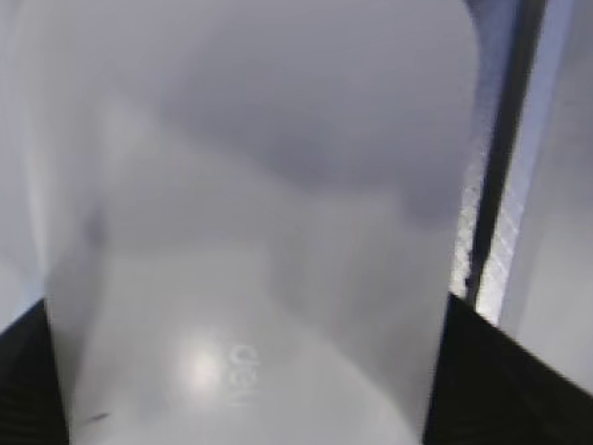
| gripper-frame vertical shift to the eraser located at 247,206 (meters; positive means up) | 0.034 |
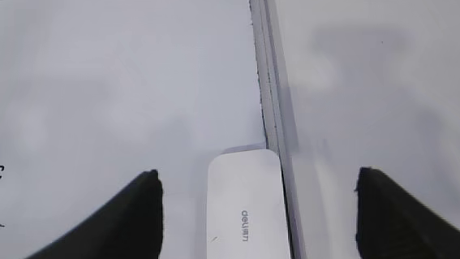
| gripper-frame vertical shift to the white eraser located at 247,235 (meters; positive means up) | -0.127 |
